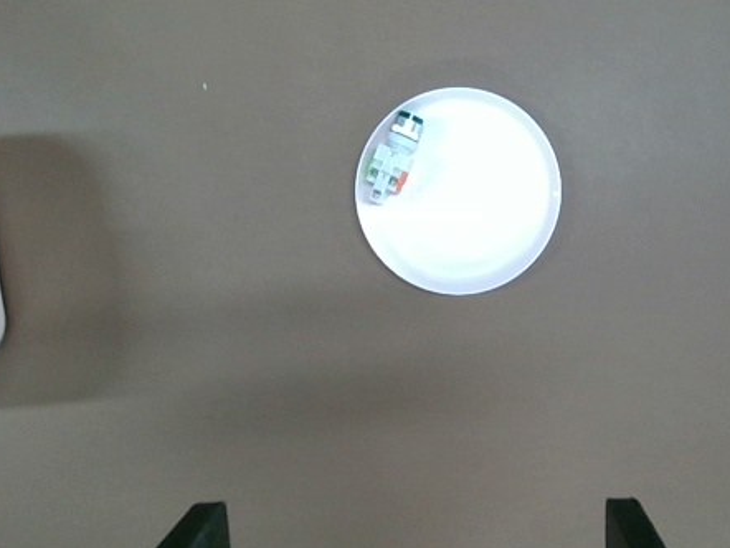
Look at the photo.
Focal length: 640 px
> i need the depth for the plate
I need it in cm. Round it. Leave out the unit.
59
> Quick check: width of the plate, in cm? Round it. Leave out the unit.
19
